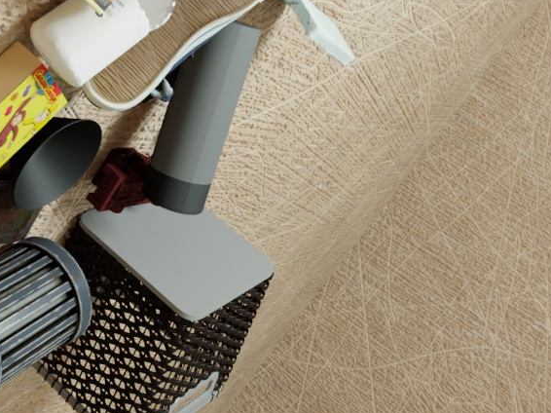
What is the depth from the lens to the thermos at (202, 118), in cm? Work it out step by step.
Edges: (235, 21), (174, 211)
Actual size across the view: about 24.7 cm
Size in the image = sqrt((235 - 174)^2 + (211 - 21)^2) = 200 px
Focal length: about 890 px
Distance from the camera = focal length * actual size / size in the image = 890 * 24.7 / 200 = 109.9 cm
